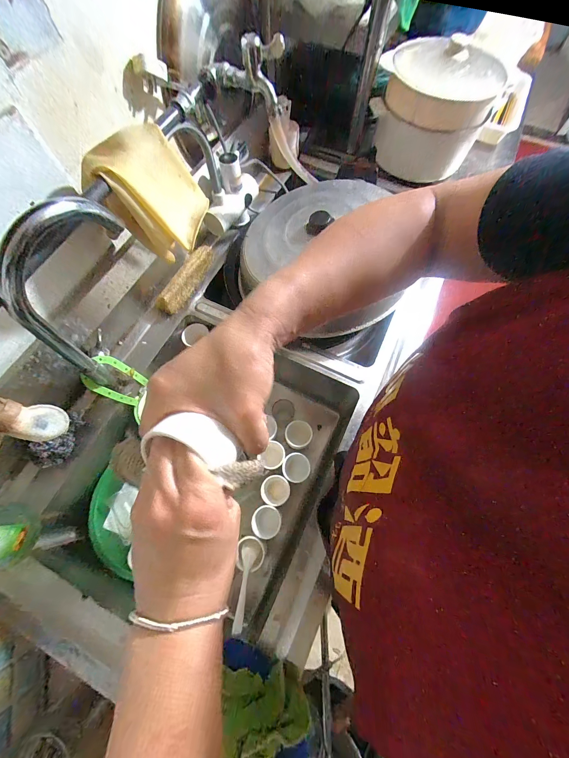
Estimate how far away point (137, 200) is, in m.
0.35
